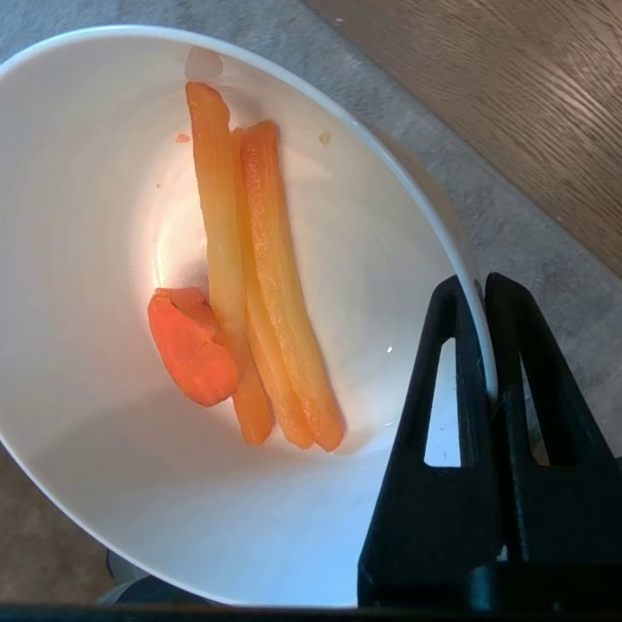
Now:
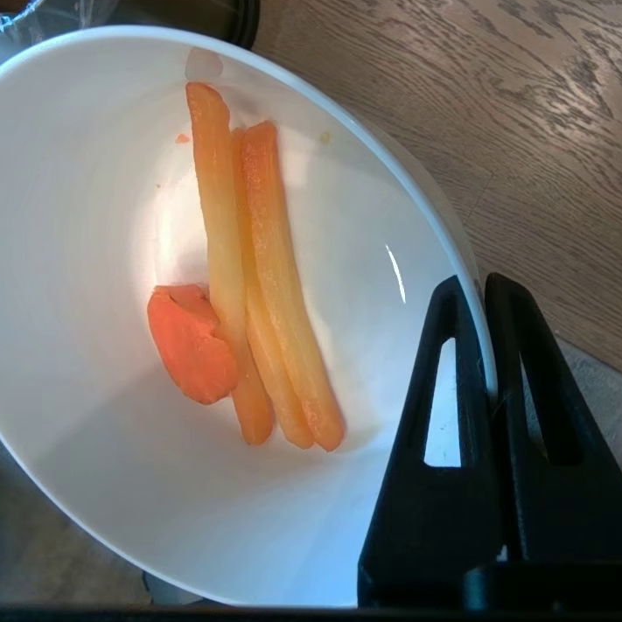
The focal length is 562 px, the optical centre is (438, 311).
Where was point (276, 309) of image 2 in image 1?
moved
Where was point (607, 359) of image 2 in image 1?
[605, 257]
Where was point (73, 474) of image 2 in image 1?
moved
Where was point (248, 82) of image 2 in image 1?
on the gripper
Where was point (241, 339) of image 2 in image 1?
moved
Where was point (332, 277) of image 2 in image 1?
moved
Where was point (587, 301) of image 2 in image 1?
[596, 190]
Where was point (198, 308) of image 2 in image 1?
moved
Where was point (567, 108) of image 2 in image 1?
out of view
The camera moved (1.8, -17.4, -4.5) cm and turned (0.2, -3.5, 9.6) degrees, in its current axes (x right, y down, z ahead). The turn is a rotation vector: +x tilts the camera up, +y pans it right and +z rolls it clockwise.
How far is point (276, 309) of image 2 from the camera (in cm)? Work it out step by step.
Same point in image 1: it moved, so can't triangulate
Depth ≈ 13.8 cm
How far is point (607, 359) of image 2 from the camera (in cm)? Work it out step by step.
Same point in image 1: (605, 257)
Lens distortion: small
Without the rotation = (605, 257) rotated by (-0.2, 3.5, -9.6) degrees = (631, 227)
Disparity in y = 227 - 359 = -132 px
Pixels from centre = 227 - 311 = -84 px
Depth = (focal length × move down - pixels from centre × move ahead) / disparity = (562 × (-17.4) - (-84) × (-4.5)) / (-132) = (-9778.8 - 378) / (-132) = -10156.8 / (-132) = 76.9 cm
